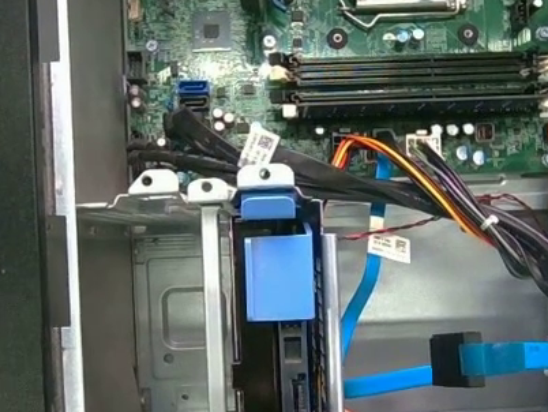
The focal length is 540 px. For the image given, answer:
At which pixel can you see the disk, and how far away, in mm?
(277, 276), 166 mm

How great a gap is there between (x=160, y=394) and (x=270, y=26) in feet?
0.728

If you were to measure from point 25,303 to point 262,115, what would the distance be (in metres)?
0.191

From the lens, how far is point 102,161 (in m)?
0.260

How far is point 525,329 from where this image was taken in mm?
321

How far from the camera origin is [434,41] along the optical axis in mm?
314

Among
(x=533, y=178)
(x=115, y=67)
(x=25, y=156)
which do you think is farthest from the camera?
(x=533, y=178)

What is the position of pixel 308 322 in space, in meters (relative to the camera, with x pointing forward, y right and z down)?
(0.169, 0.011, 0.037)

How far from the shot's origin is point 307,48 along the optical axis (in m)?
0.314

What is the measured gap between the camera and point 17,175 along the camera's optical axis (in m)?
0.150

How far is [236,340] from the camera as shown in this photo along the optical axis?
0.169m

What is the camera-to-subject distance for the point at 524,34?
1.034 feet

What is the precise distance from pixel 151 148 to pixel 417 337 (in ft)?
0.622

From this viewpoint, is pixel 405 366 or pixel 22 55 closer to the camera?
pixel 22 55

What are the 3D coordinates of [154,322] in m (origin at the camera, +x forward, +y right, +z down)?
(0.313, -0.070, 0.068)

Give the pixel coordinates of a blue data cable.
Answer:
[484, 362]

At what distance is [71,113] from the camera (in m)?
0.160

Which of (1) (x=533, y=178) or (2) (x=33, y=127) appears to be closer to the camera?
(2) (x=33, y=127)

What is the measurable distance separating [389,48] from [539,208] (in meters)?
0.127
